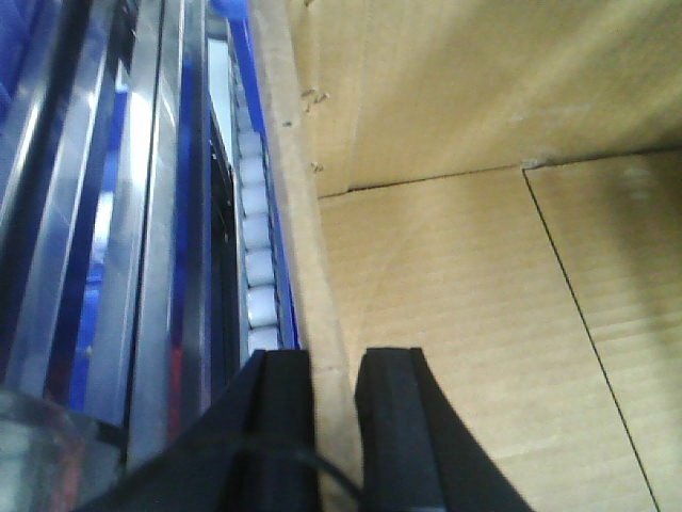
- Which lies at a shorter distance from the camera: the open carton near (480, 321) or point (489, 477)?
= point (489, 477)
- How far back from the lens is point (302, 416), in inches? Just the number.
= 3.7
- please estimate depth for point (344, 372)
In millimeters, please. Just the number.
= 101
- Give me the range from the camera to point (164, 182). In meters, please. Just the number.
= 0.428
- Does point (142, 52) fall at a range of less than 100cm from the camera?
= Yes
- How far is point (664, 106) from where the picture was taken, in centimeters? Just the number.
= 30.9
